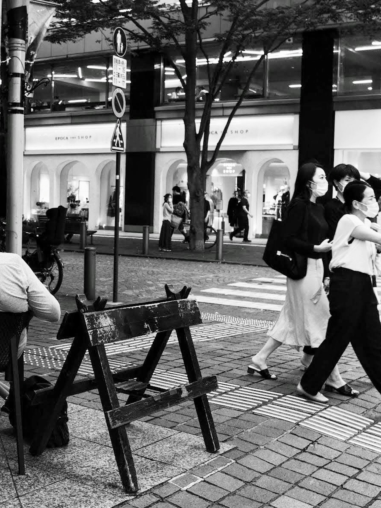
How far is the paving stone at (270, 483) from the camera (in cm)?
407.0
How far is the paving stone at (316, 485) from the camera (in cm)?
409.4
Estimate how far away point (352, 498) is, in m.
3.957
